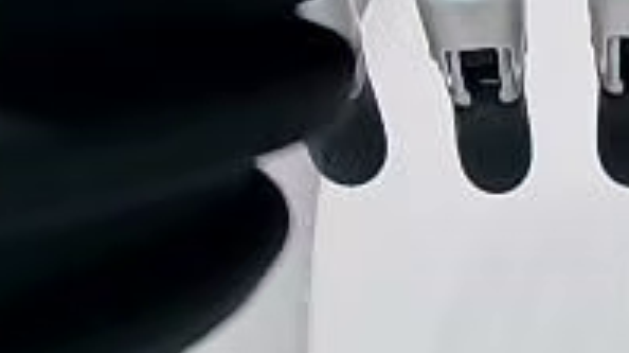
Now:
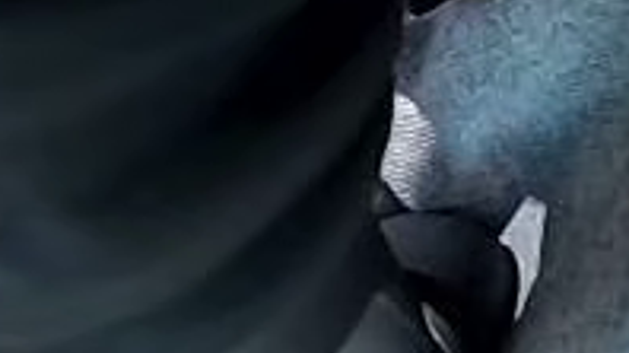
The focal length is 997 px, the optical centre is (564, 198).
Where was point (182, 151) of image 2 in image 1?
on the gripper
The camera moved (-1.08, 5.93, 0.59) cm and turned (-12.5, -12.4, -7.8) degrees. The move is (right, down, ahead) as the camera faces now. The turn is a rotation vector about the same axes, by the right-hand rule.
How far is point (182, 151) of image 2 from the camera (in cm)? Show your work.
In image 1: it moves with the camera, so can't triangulate
Estimated depth ~ 6.2 cm
